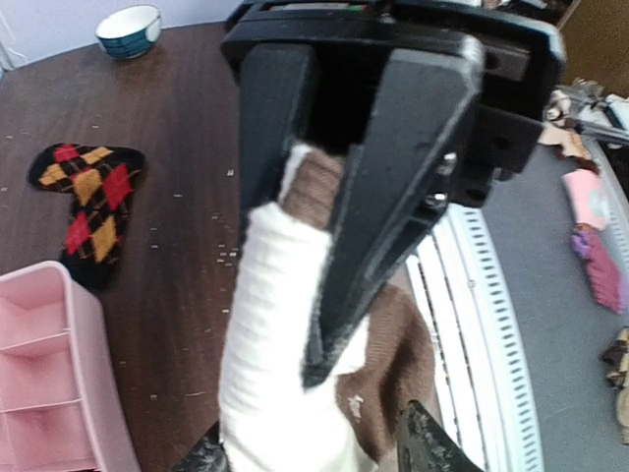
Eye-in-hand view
Query: Which way should the dark argyle sock at (101, 174) be pushed to move it toward the middle of the photo, left or right?
Result: right
Query: Turn this picture through a full turn: is the pink tray at (62, 418) then on the right or left of it?
Result: left
Query: Suppose the picture is rotated 360 degrees. Which side of the gripper would the dark argyle sock at (101, 174) then be on, left or right?
Result: left
